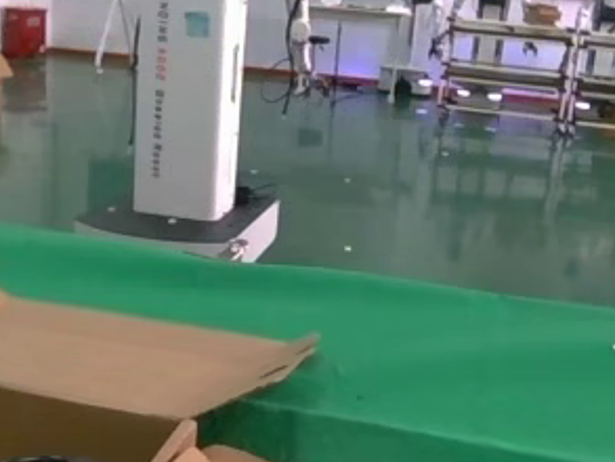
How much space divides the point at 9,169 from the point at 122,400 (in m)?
3.846

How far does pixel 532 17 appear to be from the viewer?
18.511 ft

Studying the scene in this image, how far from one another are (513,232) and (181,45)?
5.845 feet

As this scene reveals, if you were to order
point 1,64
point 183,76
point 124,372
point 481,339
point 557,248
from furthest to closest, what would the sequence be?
point 1,64
point 557,248
point 183,76
point 481,339
point 124,372

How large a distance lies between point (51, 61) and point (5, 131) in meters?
2.309

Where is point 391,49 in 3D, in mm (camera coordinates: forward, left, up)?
(6181, -632, 1366)

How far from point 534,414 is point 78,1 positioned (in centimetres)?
688.5

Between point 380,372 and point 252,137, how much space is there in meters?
4.330

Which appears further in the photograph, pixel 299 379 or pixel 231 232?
pixel 231 232

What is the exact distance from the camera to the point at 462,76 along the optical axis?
568.1 centimetres

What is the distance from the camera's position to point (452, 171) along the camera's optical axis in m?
4.494

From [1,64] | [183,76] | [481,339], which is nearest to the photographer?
[481,339]

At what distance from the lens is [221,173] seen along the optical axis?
2.642 m

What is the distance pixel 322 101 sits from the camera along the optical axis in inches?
234.39

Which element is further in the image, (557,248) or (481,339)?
(557,248)

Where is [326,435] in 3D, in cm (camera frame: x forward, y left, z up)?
(51.6, -1.2, -12.8)

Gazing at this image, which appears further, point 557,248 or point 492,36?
point 492,36

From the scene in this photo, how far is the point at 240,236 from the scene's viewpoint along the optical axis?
2602mm

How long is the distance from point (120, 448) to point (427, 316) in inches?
13.22

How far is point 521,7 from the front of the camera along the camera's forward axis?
18.399 ft

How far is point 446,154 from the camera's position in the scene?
15.896 ft

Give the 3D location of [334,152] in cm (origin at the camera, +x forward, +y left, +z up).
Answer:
(467.7, -15.5, 44.6)

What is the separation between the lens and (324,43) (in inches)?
240.94
